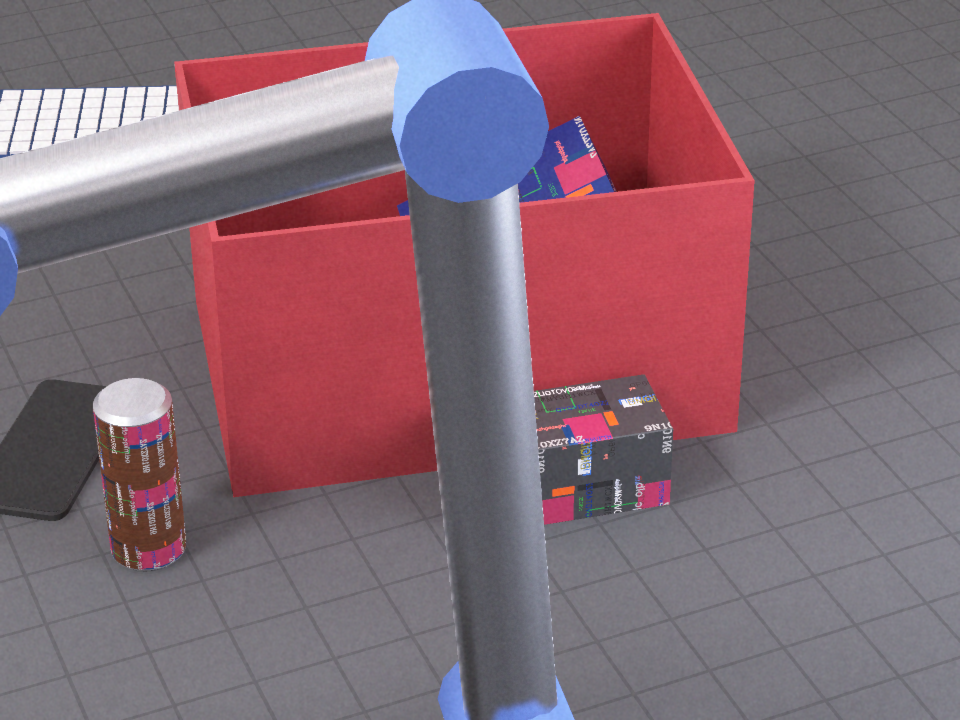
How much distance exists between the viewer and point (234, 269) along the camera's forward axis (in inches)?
64.20

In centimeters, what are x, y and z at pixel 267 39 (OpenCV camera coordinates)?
(-20.6, -31.0, 232.0)

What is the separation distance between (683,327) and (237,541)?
35.5 centimetres

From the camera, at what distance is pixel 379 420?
68.05 inches

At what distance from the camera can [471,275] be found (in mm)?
1177

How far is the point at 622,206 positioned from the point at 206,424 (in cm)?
37.4

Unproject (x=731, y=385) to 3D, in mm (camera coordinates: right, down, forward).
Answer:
(186, 19, 1775)

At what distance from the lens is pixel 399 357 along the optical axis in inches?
66.93

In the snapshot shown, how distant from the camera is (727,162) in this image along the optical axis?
1718 millimetres

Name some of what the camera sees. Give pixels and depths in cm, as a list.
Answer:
- can (140,473): 162.0 cm

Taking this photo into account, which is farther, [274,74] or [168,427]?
[274,74]

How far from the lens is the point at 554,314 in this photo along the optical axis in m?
1.706

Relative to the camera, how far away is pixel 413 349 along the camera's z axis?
169.9 centimetres

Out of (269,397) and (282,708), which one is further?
(269,397)

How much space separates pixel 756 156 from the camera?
6.997 ft

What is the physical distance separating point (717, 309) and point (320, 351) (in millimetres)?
289

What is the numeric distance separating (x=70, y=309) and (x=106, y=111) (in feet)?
0.969

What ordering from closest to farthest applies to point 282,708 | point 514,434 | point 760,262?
point 514,434 → point 282,708 → point 760,262
